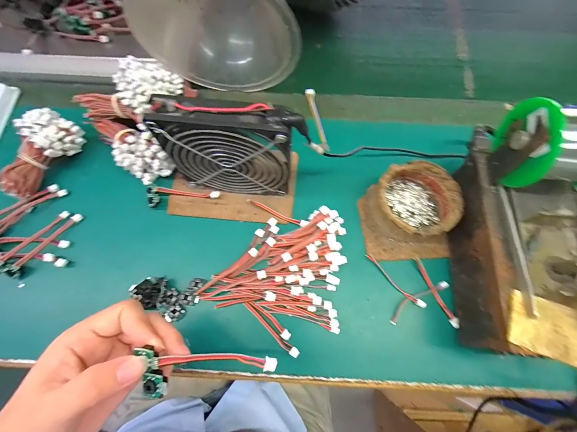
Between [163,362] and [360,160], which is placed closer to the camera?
[163,362]

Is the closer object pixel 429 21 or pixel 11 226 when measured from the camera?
pixel 11 226

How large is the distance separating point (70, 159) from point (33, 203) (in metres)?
0.064

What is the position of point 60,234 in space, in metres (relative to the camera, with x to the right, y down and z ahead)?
(-0.253, 0.020, 0.297)

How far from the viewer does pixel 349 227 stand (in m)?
0.308

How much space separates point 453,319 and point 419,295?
0.129 feet

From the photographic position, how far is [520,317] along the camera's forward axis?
20.8 centimetres

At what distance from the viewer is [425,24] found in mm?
424

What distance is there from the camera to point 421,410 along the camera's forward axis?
67.5 centimetres

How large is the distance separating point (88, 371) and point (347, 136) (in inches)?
13.23

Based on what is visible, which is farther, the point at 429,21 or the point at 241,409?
the point at 429,21

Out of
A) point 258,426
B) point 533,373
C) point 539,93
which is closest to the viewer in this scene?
point 533,373

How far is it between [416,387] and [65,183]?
0.441 metres

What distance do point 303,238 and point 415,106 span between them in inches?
9.43

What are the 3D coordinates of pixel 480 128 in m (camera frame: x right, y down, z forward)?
(0.213, -0.097, 0.297)

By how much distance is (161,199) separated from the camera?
12.13 inches

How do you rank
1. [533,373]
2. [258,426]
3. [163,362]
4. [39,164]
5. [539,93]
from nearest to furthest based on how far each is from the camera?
[163,362]
[533,373]
[39,164]
[258,426]
[539,93]

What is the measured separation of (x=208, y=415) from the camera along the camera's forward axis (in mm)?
349

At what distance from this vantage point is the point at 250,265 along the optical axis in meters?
0.286

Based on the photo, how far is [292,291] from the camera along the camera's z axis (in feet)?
0.870

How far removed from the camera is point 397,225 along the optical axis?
0.887ft

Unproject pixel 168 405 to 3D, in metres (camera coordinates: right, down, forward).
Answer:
(-0.160, 0.252, 0.356)
